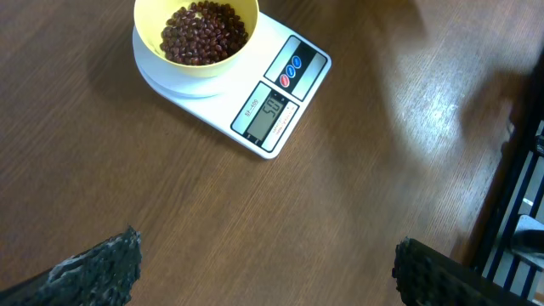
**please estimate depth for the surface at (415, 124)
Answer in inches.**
Its depth is about 13.8 in.

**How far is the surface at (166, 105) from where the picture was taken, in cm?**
The depth is 33.3 cm.

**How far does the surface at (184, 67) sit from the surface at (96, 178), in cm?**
Close to 17.0 cm.

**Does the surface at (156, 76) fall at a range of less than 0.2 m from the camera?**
No.

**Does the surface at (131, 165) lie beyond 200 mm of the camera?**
Yes.

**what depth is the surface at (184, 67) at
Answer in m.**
Somewhere near 0.254 m.

